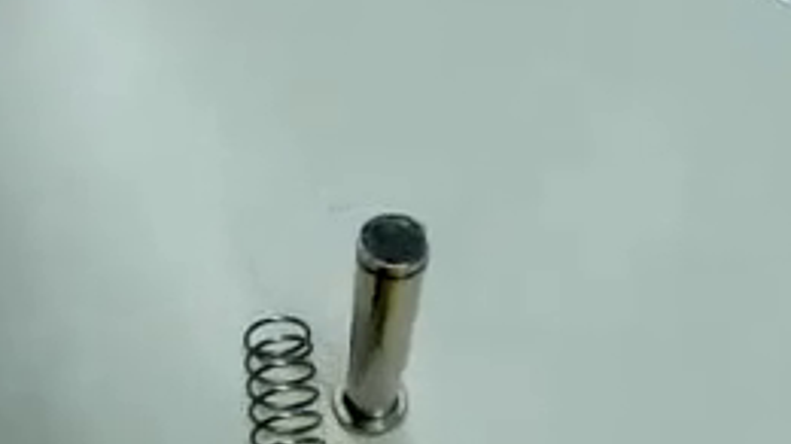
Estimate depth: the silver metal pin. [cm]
Approximately 9.5 cm.

